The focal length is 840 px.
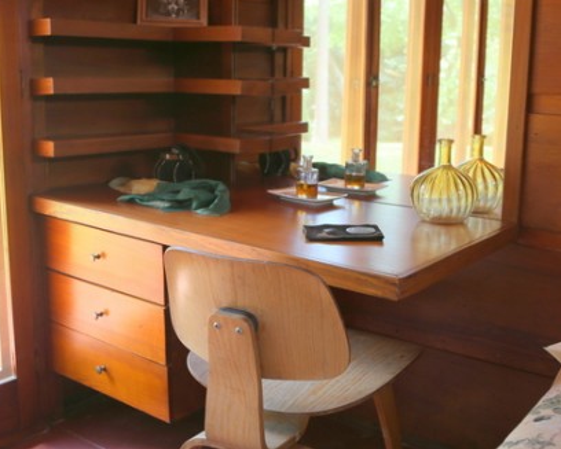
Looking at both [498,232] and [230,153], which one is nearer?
[498,232]

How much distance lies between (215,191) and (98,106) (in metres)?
0.54

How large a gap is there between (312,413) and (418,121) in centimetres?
99

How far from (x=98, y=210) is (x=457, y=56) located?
1.03 m

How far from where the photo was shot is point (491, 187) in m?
2.18

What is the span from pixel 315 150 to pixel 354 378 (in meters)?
0.97

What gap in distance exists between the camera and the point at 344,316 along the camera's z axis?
253cm

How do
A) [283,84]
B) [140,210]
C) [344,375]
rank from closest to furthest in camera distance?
[344,375], [140,210], [283,84]

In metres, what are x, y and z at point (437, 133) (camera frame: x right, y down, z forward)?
(0.44, -0.25, 2.35)

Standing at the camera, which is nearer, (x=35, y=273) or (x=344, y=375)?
(x=344, y=375)

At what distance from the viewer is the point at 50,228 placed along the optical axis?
2437 millimetres

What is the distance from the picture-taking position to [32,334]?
2.50 meters

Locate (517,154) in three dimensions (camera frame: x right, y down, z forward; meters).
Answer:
(0.58, -0.17, 2.07)

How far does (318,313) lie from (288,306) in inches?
2.3

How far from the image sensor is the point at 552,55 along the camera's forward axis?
6.52 feet

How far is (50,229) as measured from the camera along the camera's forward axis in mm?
2438

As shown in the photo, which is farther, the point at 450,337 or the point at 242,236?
the point at 450,337

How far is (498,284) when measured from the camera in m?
2.19

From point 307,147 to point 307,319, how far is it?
46.7 inches

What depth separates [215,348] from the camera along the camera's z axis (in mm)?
1658

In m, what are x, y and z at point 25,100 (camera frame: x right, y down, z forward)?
(-0.72, -0.35, 2.38)

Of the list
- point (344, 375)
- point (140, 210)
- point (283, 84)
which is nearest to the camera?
point (344, 375)

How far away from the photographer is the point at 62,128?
2.49m
